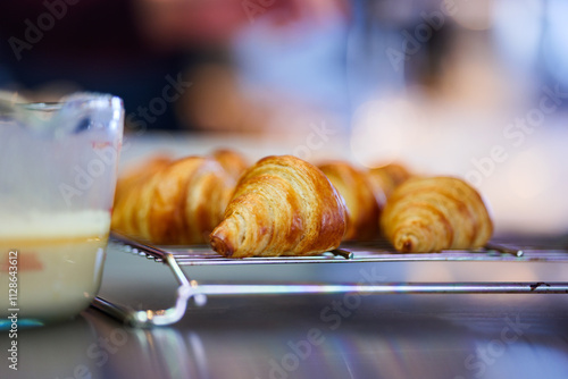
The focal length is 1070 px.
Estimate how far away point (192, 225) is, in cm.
90.6
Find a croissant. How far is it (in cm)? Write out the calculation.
Position in the image: (281, 211)
Endpoints: (211, 233), (341, 198)
Apparent size = sqrt((341 - 211)**2 + (233 - 198)**2) = 135 px
True size ~ 9.5 cm
Depth = focal length * true size / apparent size = 1070 * 9.5 / 135 = 75.3 cm
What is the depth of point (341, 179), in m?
0.937
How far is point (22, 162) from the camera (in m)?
0.599
